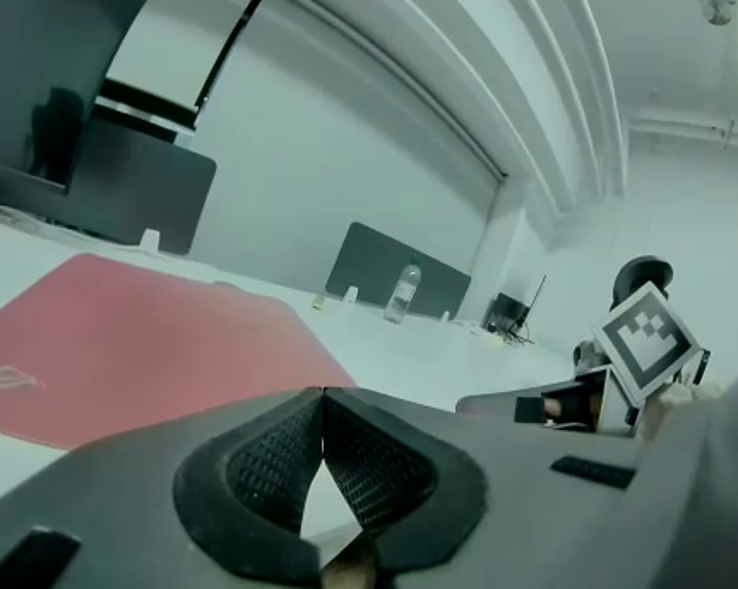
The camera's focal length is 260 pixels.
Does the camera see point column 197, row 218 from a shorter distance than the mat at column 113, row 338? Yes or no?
No
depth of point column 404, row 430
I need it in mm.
75 mm
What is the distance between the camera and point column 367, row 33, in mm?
768 mm
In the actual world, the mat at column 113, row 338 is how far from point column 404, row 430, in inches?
12.2 in
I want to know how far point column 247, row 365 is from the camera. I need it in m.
0.299 m
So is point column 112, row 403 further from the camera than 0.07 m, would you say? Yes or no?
Yes
